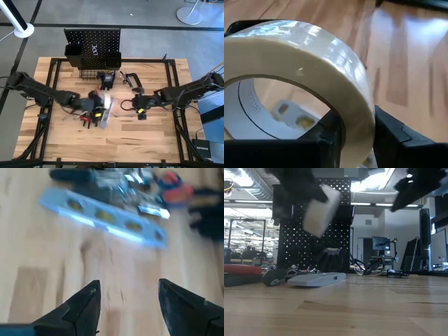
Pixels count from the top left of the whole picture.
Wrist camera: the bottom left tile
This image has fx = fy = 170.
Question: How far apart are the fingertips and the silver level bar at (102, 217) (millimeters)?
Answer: 202 mm, roughly.

